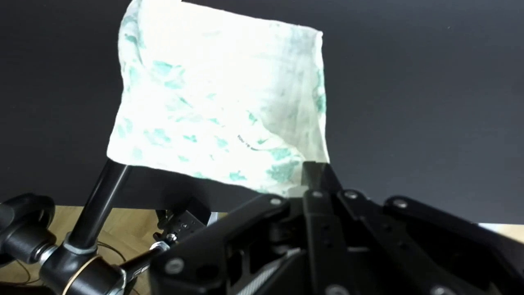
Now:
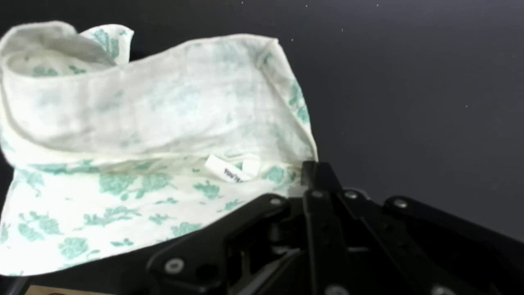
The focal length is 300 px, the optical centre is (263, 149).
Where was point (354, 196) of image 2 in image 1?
on the gripper
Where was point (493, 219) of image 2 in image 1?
[468, 122]
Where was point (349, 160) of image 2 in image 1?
[351, 79]
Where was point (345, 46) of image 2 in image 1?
out of view
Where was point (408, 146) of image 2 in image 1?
[400, 63]
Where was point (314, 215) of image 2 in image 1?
on the gripper
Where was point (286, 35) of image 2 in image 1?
out of view
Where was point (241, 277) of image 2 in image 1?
on the gripper
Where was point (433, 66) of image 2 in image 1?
out of view
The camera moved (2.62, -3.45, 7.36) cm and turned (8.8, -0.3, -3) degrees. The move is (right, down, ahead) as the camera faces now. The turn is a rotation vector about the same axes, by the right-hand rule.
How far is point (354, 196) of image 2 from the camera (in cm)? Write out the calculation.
In image 1: it moves with the camera, so can't triangulate
Depth by eye ≈ 12.8 cm
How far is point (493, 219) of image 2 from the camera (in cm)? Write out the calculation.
In image 1: (468, 122)
Lens distortion: small
Corrected for the turn = (468, 122) rotated by (-8.8, 0.3, 3) degrees = (470, 179)
Parallax in y = 179 - 219 = -40 px
Pixels from centre = 179 - 149 = 30 px
Depth = (focal length * move down - pixels from centre * move ahead) / parallax = (300 * (-3.45) - 30 * 7.36) / (-40) = (-1035 - 220.8) / (-40) = -1255.8 / (-40) = 31.4 cm
